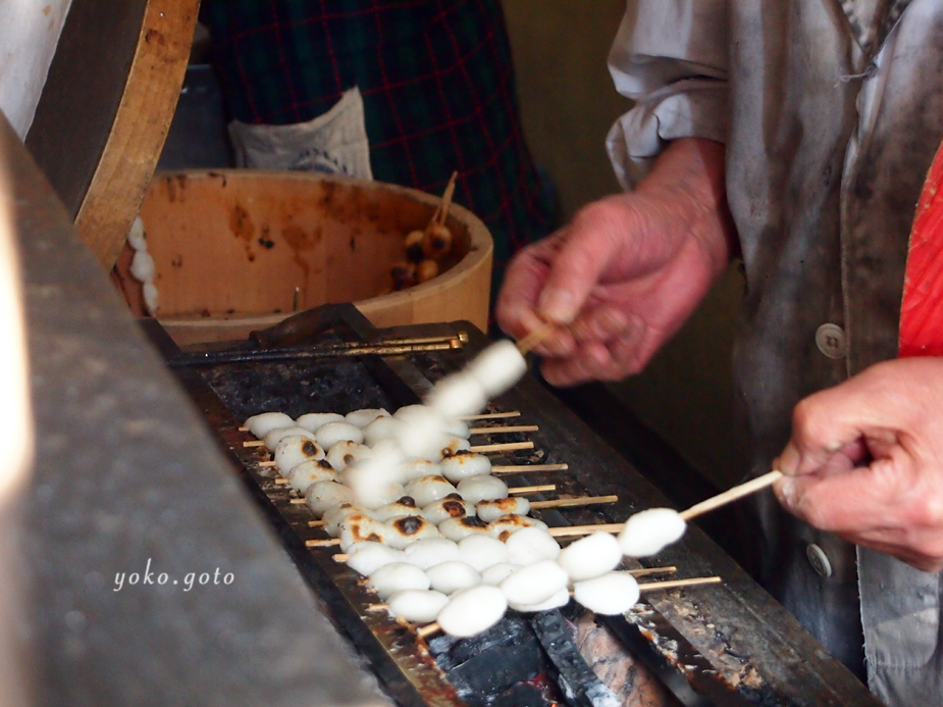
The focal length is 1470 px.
lens-to-bamboo skewer seen at (534, 505) distance - 98cm
the wooden tub camera distance - 150cm
the bamboo skewer seen at (534, 505) vs the wooden tub bigger - The wooden tub
